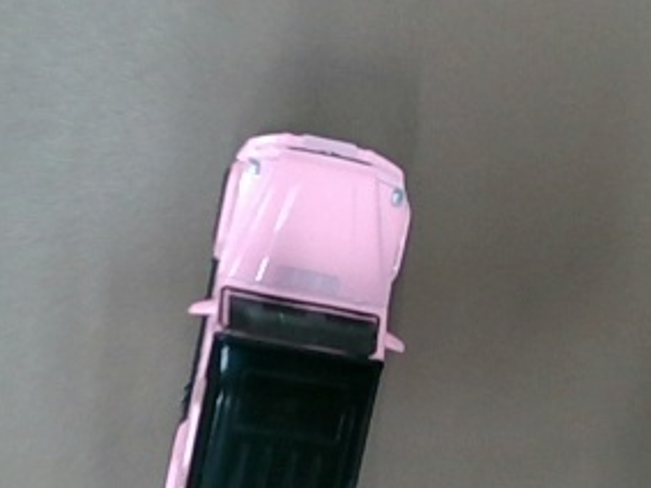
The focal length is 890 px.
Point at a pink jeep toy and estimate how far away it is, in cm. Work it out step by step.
Position in the image: (313, 217)
Opposite edges: (197, 365), (374, 393)
Apparent size = √((374 - 197)² + (393 - 365)²) = 179 px
True size ≈ 4.4 cm
Depth = focal length · true size / apparent size = 890 · 4.4 / 179 = 21.9 cm
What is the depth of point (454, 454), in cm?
27.9
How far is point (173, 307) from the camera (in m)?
0.263
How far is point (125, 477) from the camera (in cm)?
26.8
